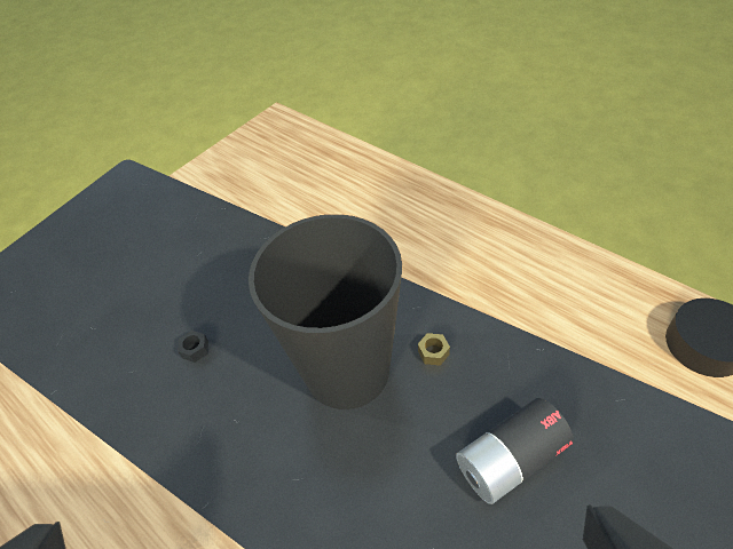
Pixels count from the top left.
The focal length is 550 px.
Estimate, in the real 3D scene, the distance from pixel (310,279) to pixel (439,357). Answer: 0.103 m
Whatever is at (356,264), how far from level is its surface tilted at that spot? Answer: 83°
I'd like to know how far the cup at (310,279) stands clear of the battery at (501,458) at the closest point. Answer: 0.065 m
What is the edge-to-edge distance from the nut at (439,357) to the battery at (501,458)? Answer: 0.061 m
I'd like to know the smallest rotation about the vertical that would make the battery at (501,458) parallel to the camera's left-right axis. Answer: 33°
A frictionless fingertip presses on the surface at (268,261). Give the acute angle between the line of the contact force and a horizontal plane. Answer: 7°
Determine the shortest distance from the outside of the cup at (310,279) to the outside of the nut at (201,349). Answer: 0.074 m
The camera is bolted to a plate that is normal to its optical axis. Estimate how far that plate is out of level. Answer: 40°
